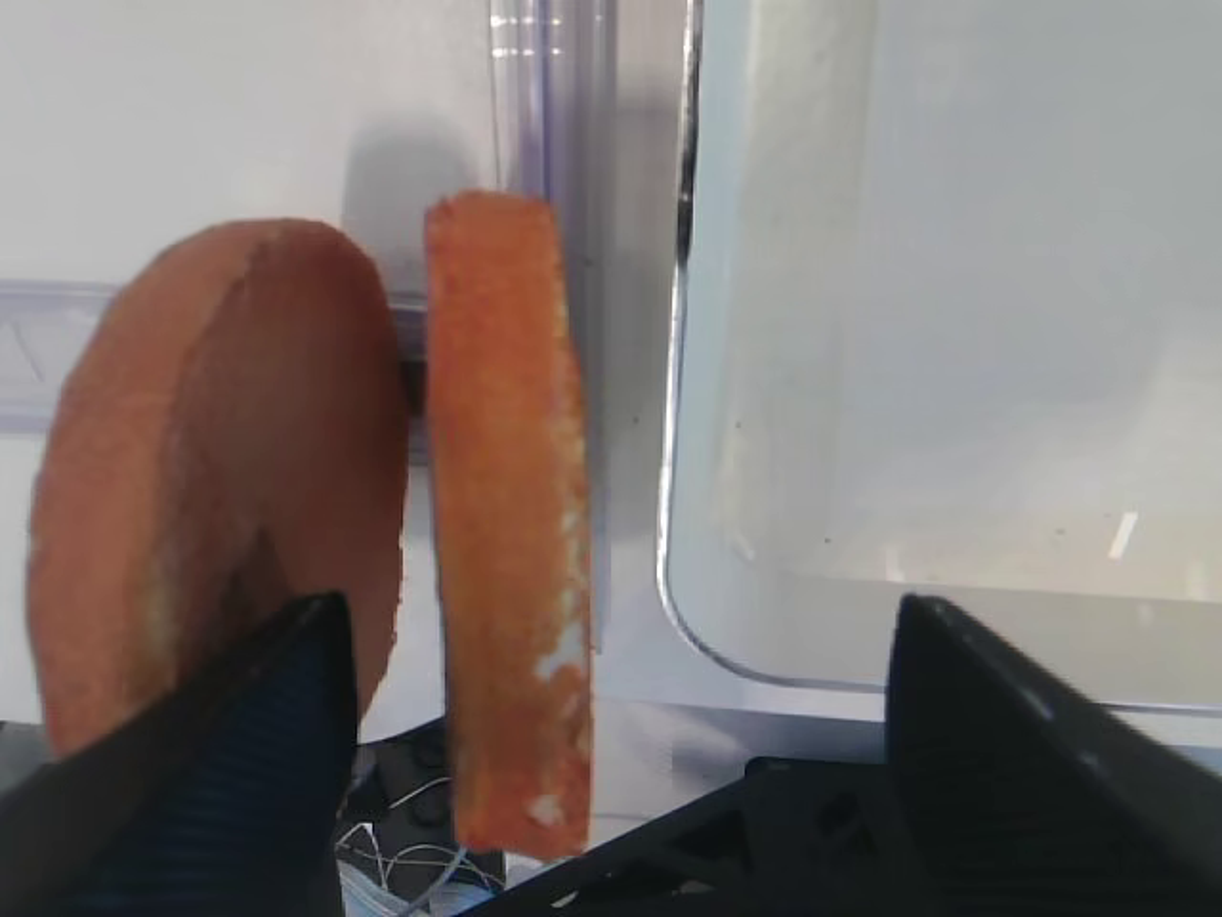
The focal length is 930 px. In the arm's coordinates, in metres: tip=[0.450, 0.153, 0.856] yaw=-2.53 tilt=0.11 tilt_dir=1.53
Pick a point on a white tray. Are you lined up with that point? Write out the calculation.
White tray: at (948, 342)
Going straight down, the gripper lands at: (621, 631)
Offset right in the image ≈ 0.060 m
Offset up in the image ≈ 0.011 m
Image right, in the arm's axes = (cos(yaw), sin(yaw)) = (cos(-2.53), sin(-2.53)) = (-0.819, -0.574)
Image up, in the arm's axes = (-sin(yaw), cos(yaw)) = (0.574, -0.819)
Move = offset right × image right + offset up × image up = 0.060 × (-0.819, -0.574) + 0.011 × (0.574, -0.819) = (-0.043, -0.043) m
Target = tip + move = (0.450, 0.153) + (-0.043, -0.043) = (0.407, 0.110) m
Distance to move = √((-0.043)² + (-0.043)²) = 0.061 m
Lined up (within 0.02 m)? 0.061 ≥ 0.02, so no
